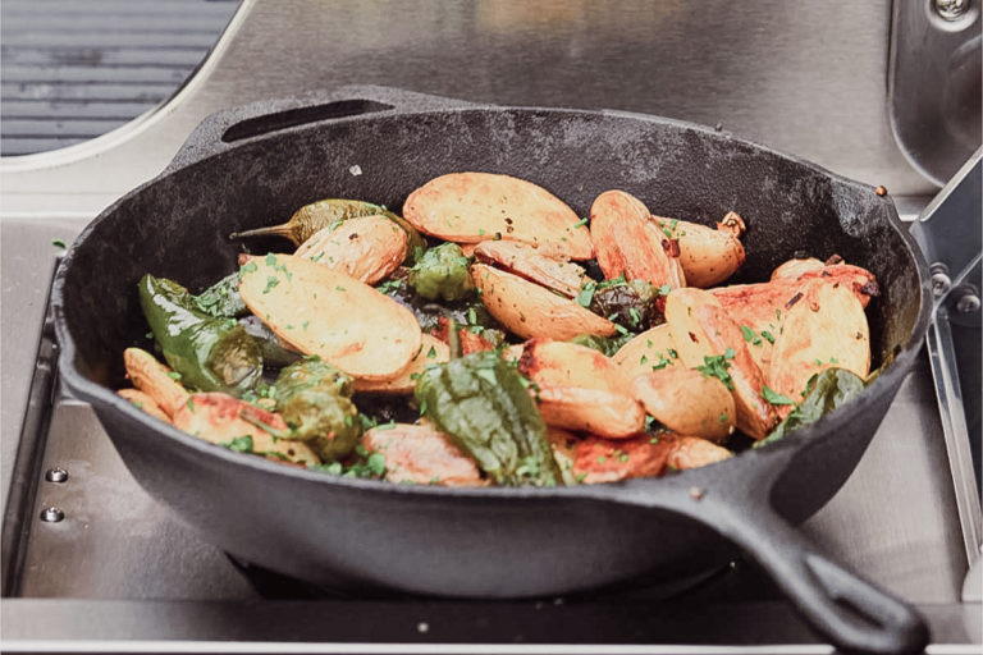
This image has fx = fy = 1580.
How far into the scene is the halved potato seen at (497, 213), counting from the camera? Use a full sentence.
From the lens, the halved potato seen at (497, 213) is about 64.3 cm away.

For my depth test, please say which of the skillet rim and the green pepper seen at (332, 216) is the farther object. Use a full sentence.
Checking the skillet rim against the green pepper seen at (332, 216), the farther from the camera turns out to be the green pepper.

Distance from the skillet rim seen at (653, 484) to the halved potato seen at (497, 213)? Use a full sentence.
The skillet rim seen at (653, 484) lies at a distance from the halved potato seen at (497, 213) of about 20.4 cm.

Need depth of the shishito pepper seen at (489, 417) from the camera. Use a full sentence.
Measured from the camera, the shishito pepper seen at (489, 417) is 51.2 cm away.

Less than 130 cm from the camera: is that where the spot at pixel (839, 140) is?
yep

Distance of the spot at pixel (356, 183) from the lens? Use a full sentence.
The camera is separated from the spot at pixel (356, 183) by 66.4 cm.

